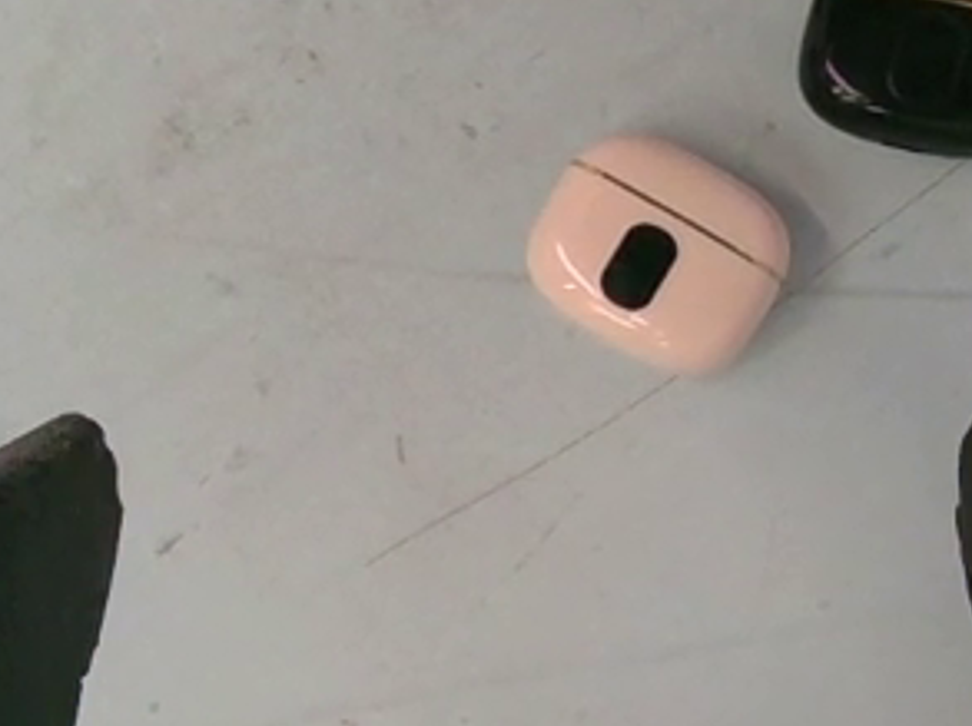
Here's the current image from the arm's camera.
The span of the pink case near (655, 260) from edge to edge is 51 mm.
